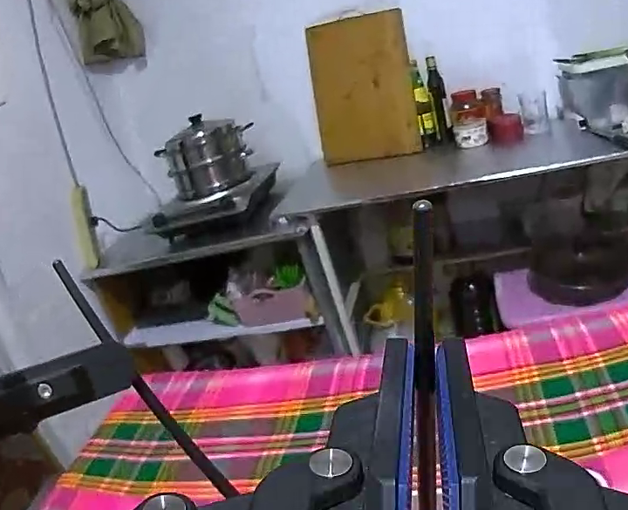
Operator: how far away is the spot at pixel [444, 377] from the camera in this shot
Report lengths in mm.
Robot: Approx. 101 millimetres
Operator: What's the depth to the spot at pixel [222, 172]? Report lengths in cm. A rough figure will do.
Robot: Approx. 150 centimetres
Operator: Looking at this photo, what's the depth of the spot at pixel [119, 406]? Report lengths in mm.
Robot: Approx. 765 millimetres
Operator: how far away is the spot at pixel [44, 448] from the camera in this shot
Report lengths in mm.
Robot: Approx. 1486 millimetres
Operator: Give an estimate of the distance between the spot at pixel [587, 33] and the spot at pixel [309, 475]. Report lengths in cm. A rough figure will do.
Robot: Approx. 168 centimetres
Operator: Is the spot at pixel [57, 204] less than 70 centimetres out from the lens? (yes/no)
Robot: No
